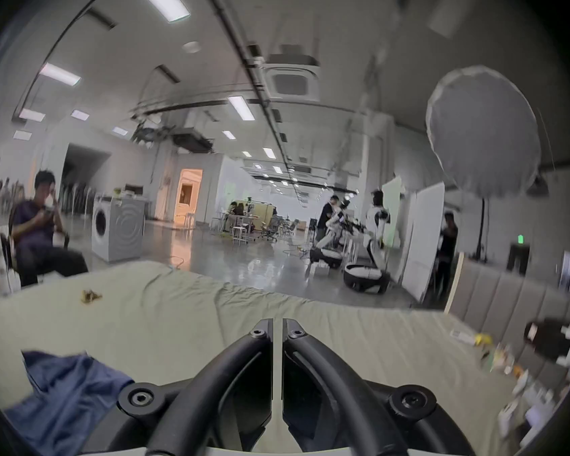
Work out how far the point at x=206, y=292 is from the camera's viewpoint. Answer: 76.7 cm
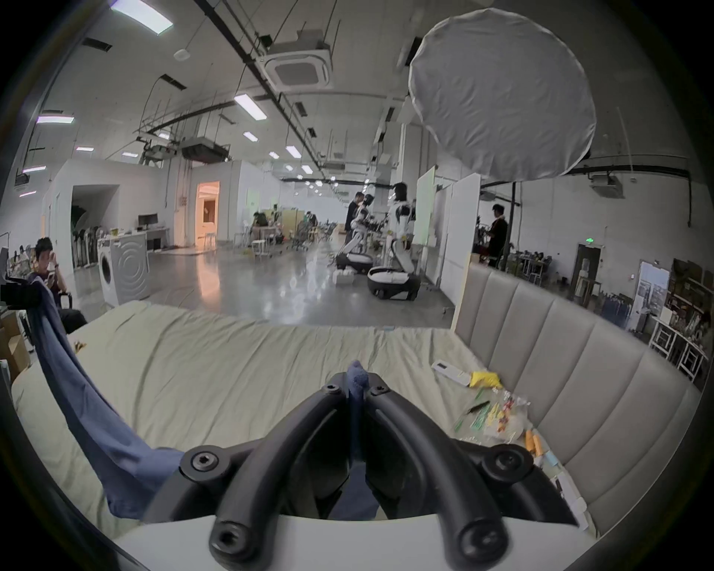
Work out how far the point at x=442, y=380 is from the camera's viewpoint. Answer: 61.4 cm
